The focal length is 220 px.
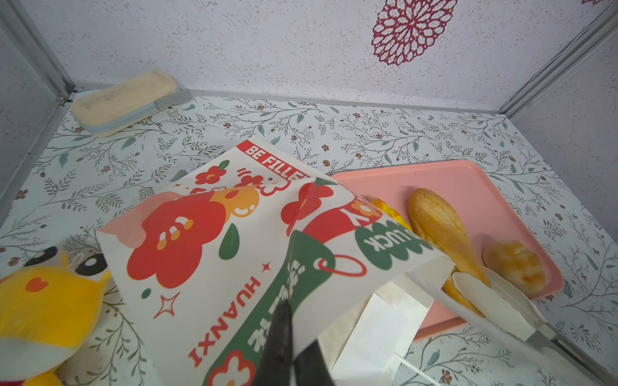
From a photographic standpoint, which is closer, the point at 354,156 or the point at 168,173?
the point at 168,173

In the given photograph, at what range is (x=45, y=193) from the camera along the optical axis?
328mm

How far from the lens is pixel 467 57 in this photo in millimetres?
546

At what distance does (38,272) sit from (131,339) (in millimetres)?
116

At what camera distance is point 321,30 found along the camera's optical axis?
458mm

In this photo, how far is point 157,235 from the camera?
154 mm

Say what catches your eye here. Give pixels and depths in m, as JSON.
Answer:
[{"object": "round bun", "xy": [513, 264], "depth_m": 0.342}, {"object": "yellow plush toy", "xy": [43, 301], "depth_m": 0.201}]

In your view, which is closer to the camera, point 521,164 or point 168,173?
point 168,173

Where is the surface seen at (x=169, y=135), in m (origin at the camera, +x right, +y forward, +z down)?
(-0.235, 0.420, -0.101)

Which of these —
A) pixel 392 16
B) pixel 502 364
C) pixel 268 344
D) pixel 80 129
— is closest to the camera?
pixel 268 344

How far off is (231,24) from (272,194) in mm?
421

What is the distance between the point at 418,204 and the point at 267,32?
43.5 cm

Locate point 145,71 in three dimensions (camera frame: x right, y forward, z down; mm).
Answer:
(-318, 473, -246)

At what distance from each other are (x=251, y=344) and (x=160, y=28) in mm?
535

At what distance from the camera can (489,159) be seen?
0.54m

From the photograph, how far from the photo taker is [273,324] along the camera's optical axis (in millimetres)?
79

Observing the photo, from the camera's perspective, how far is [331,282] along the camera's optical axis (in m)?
0.08

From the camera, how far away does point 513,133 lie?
24.05 inches
